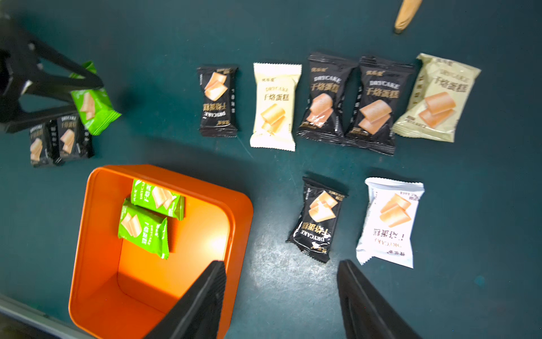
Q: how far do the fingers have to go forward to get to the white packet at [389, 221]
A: 9.3 cm
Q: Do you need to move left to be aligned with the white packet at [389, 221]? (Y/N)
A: N
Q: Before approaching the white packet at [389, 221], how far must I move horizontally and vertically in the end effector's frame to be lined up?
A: right: 12.2 cm / down: 4.8 cm
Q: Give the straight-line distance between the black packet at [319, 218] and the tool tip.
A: 12.8 cm
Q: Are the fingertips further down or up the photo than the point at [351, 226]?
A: down
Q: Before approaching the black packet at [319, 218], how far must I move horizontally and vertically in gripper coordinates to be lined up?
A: right: 5.2 cm / down: 5.4 cm
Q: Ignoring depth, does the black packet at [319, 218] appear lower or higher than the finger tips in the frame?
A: higher
